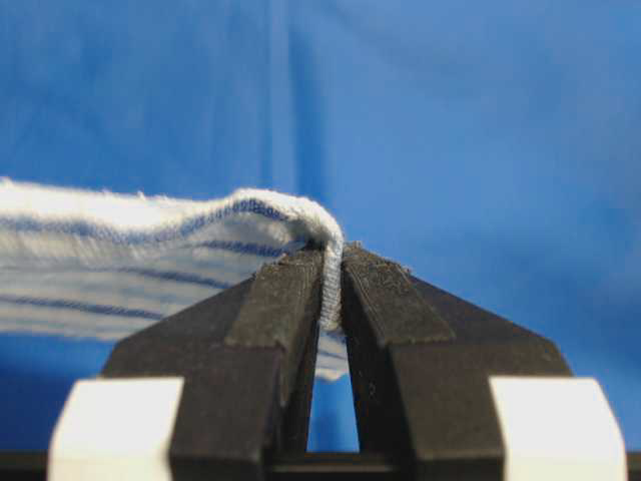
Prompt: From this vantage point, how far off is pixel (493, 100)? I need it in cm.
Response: 37.4 centimeters

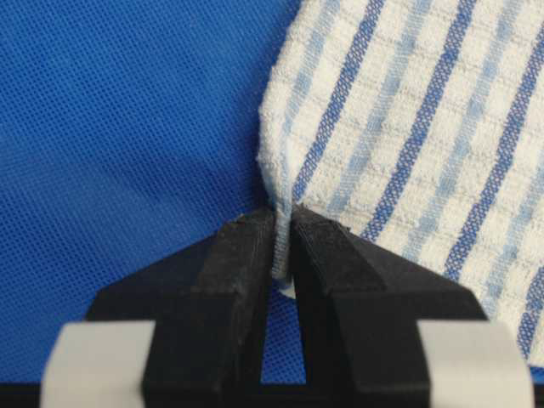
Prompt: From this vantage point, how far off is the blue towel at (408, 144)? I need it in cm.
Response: 17.5 centimeters

